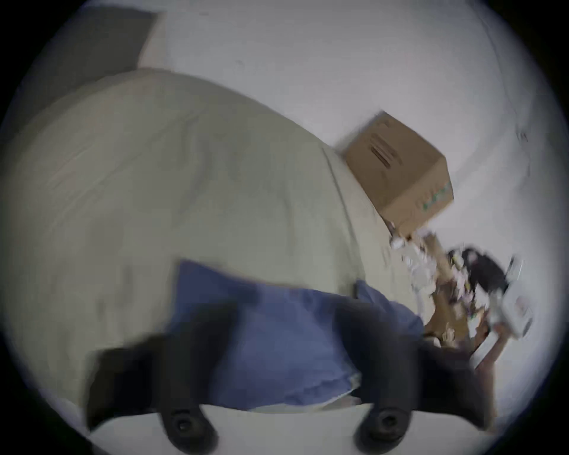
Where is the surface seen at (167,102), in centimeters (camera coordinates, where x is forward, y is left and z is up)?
(30.8, 32.8, 35.6)

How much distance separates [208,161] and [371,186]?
0.93m

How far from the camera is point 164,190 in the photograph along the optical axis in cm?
18.1

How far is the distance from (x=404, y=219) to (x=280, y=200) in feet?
3.10

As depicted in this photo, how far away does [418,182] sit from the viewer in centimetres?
66.1

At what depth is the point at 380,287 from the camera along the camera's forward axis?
0.37 m

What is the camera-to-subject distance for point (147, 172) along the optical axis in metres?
0.18

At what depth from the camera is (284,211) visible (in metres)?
0.31

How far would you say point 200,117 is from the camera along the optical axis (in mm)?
344

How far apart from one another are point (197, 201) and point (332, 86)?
1.08m

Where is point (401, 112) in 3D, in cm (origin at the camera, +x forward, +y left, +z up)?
(87.4, -89.0, 88.6)

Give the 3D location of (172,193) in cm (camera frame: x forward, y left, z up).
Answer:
(18.6, 14.6, 4.5)

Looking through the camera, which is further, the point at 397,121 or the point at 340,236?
the point at 397,121

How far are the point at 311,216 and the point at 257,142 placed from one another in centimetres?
26.7

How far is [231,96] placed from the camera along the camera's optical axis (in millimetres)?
637

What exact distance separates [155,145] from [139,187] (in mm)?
108

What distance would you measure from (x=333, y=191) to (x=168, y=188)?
18.97 inches

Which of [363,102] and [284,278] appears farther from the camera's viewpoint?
[363,102]

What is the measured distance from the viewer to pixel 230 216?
0.735ft

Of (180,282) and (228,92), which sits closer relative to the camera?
(180,282)

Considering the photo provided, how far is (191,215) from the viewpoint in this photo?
188 millimetres

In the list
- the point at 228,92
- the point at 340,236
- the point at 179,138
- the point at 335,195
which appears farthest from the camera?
the point at 228,92

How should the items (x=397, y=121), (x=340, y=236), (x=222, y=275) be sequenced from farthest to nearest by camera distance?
(x=397, y=121) → (x=340, y=236) → (x=222, y=275)
